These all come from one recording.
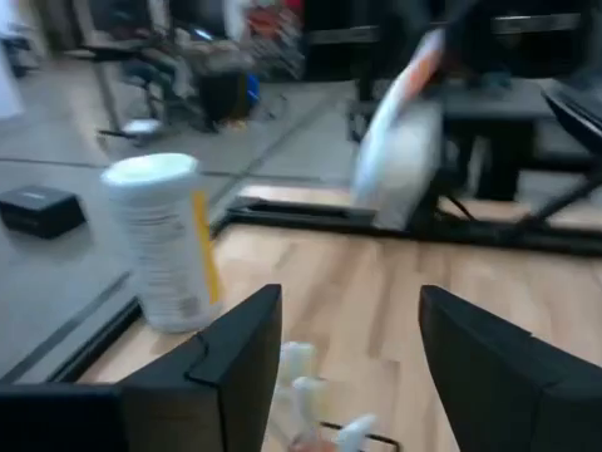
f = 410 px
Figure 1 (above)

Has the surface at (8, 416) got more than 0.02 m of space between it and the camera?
Yep.
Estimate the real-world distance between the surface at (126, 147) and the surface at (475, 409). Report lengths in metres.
4.33 m.
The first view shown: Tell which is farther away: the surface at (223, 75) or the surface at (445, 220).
The surface at (223, 75).
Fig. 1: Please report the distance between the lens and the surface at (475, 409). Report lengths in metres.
0.07 m.
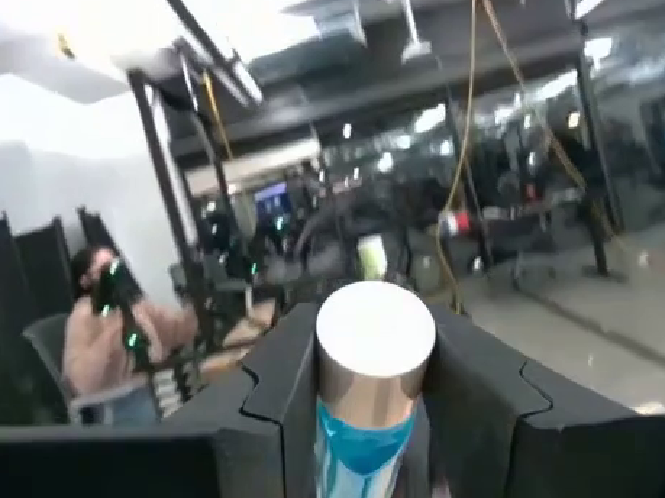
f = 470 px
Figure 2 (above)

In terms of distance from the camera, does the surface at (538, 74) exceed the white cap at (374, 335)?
Yep.
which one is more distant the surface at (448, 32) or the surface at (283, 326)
The surface at (448, 32).
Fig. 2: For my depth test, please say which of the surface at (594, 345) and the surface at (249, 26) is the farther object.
The surface at (249, 26).
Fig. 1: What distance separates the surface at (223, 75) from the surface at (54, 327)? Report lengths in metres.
3.10 m.
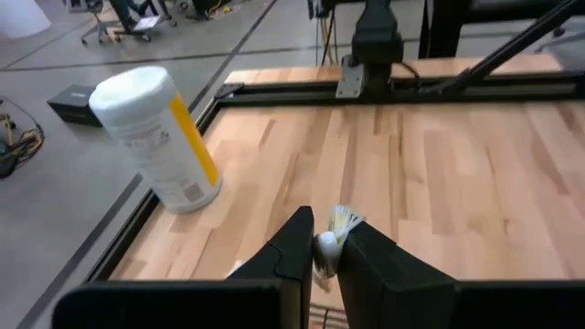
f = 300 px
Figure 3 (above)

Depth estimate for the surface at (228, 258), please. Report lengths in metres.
0.42 m.
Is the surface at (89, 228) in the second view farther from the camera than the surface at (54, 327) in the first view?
Yep.
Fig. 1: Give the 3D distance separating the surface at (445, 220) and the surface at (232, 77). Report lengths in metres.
4.00 m.
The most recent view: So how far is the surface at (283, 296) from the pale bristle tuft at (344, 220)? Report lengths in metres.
0.06 m.
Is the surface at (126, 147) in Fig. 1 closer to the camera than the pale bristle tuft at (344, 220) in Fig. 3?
Nope.
